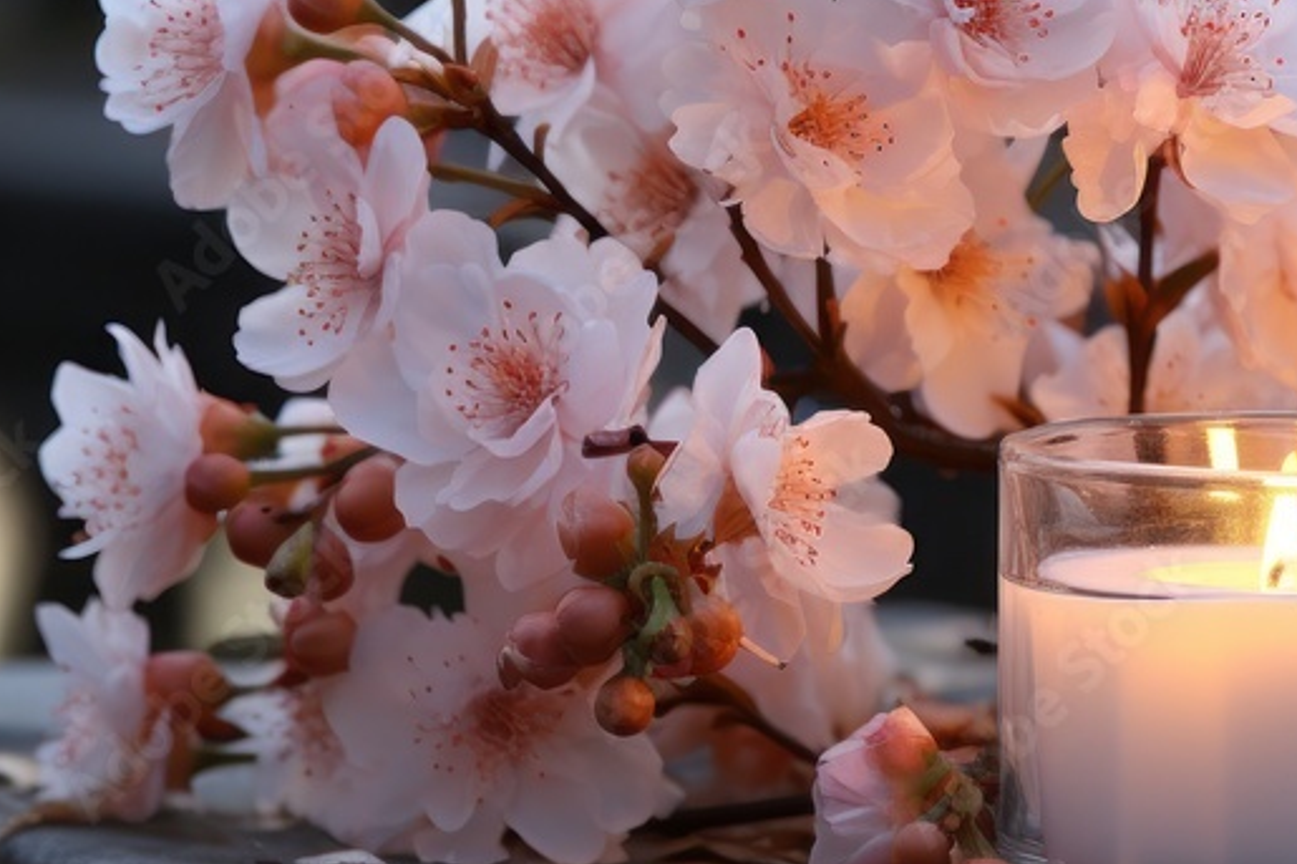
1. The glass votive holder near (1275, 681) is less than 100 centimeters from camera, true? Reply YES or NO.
YES.
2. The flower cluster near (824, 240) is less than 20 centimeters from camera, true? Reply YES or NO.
NO.
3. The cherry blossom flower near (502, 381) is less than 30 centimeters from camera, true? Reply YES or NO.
NO.
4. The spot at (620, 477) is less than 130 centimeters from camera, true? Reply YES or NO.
YES.
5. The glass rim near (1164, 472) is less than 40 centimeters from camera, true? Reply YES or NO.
NO.
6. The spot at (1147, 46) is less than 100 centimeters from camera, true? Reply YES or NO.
YES.
